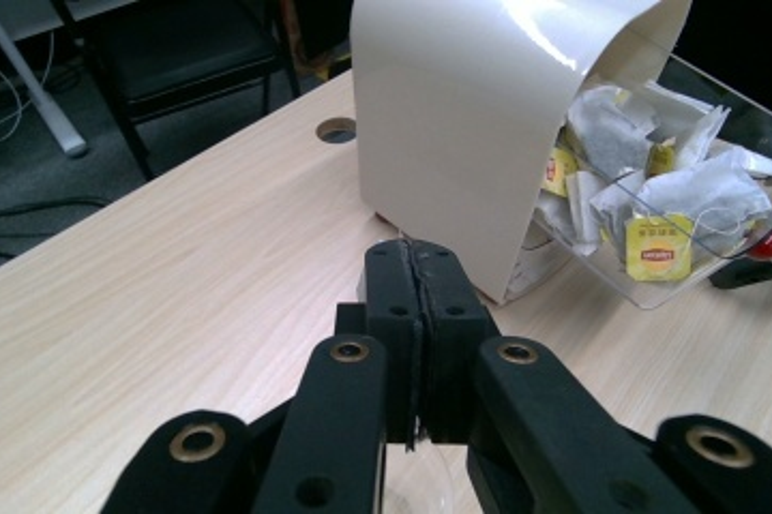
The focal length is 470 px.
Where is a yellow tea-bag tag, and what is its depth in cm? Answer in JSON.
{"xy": [659, 247], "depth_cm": 23.7}
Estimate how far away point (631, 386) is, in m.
0.32
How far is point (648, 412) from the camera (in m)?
0.31
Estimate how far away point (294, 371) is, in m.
0.34
